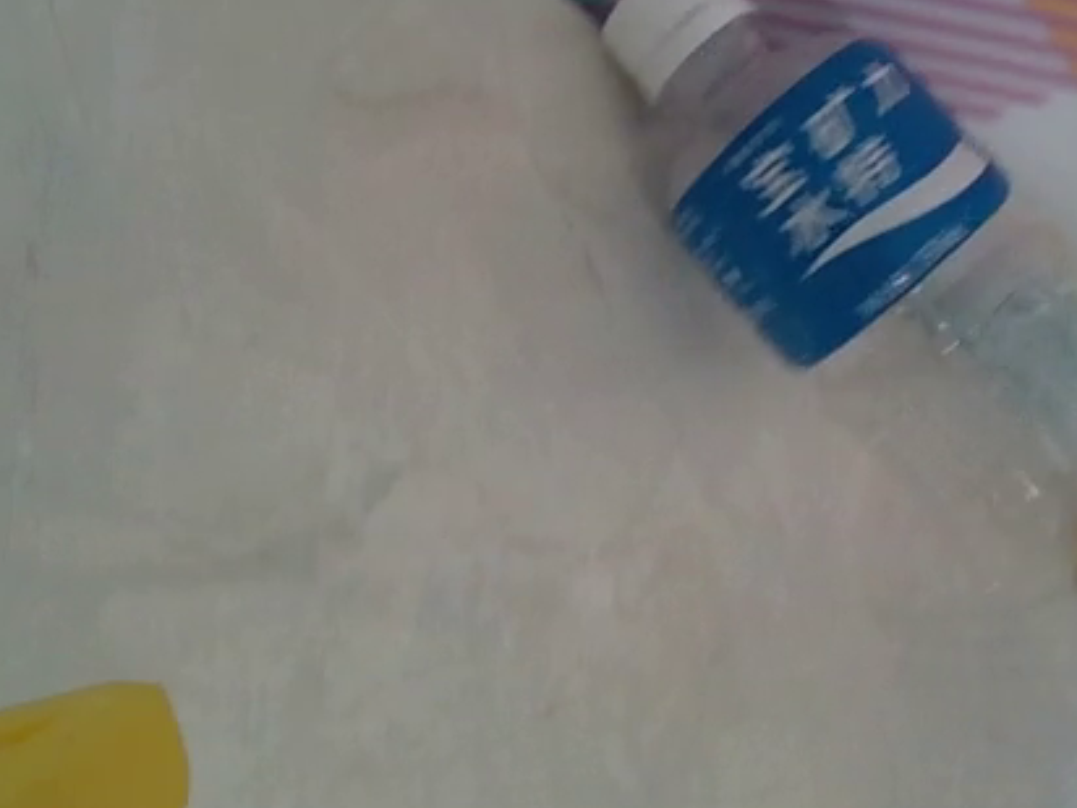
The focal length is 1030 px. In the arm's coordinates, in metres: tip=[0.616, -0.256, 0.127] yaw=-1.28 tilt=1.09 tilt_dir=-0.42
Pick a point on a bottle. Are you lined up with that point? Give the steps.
Bottle: pixel (832, 194)
Going straight down, the gripper lands at: (187, 702)
Error right in the image ≈ 0.096 m
Error up in the image ≈ 0.099 m
Image right, in the arm's axes = (cos(yaw), sin(yaw)) = (cos(-1.28), sin(-1.28)) = (0.287, -0.958)
Image up, in the arm's axes = (-sin(yaw), cos(yaw)) = (0.958, 0.287)
Move = error right * image right + error up * image up = 0.096 * (0.287, -0.958) + 0.099 * (0.958, 0.287) = (0.122, -0.064) m
New position = tip + move = (0.616, -0.256) + (0.122, -0.064) = (0.738, -0.320) m
Length of the move = sqrt(0.122^2 + (-0.064)^2) = 0.138 m
Lined up (within 0.02 m)? 0.138 >= 0.02, so no
